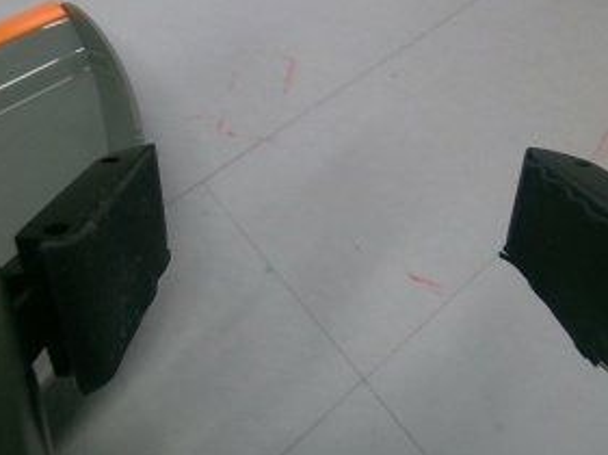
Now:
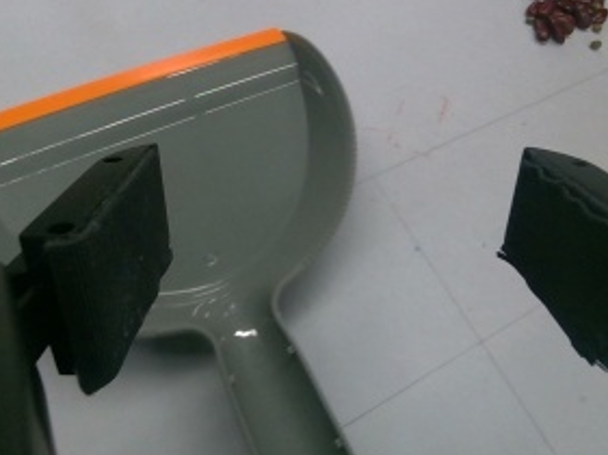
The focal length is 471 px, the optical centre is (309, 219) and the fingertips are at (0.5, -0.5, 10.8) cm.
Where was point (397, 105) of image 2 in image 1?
[228, 78]
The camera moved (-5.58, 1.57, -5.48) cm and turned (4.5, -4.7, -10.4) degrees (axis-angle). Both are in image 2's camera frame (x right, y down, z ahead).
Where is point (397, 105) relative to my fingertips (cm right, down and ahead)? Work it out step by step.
Match in image 1: (228, 78)
Lens distortion: small
With the camera's turn undone = (228, 78) rotated by (-4.5, 4.7, 10.4) degrees = (291, 110)
Disparity in x = 291 - 397 = -106 px
Pixels from centre = 291 - 309 = -18 px
Depth = (focal length · move right - pixels from centre · move ahead) / disparity = (471 · (-5.58) - (-18) · (-5.48)) / (-106) = (-2628.18 - 98.64) / (-106) = -2726.82 / (-106) = 25.7 cm
Right of the camera = (x - centre x) · depth / focal length = (397 - 309) · 25.7 / 471 = 4.8 cm
Down from the camera = (y - centre y) · depth / focal length = (105 - 219) · 25.7 / 471 = -6.2 cm
Offset = (right, down, depth) - fingertips = (4.8, -6.2, 25.7) - (0.5, -0.5, 10.8) = (4.3, -5.7, 14.9) cm
Between the fingers? no
